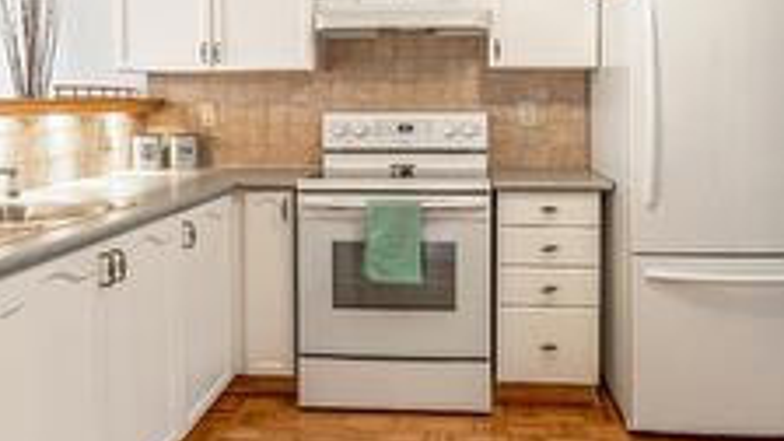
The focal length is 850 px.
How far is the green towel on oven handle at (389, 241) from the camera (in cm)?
322.5
